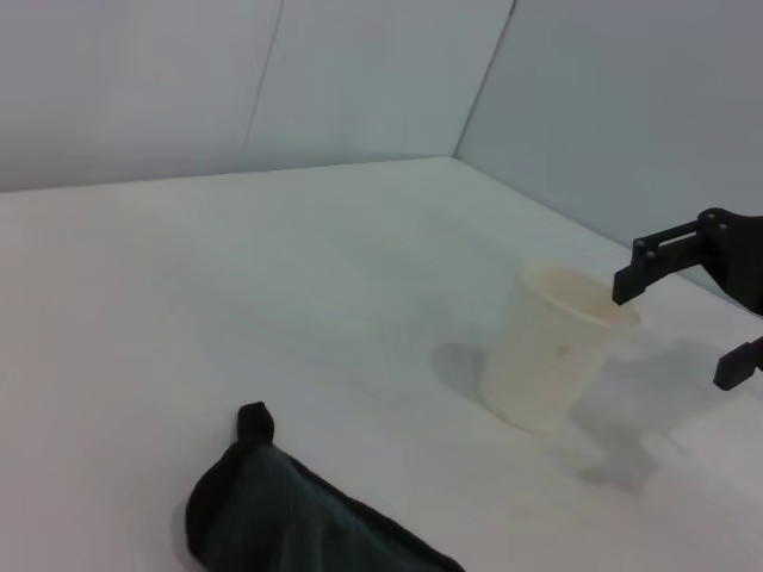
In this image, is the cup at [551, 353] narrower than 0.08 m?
Yes

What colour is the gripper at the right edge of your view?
Black.

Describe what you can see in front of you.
A pale cup stands on a whitish surface, with black gripper fingers reaching in from the right beside it. A dark object that looks like fabric is partly visible at the bottom. Plain pale grey walls or panels enclose the back and right side.

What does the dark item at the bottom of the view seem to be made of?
Fabric, by the look of it.

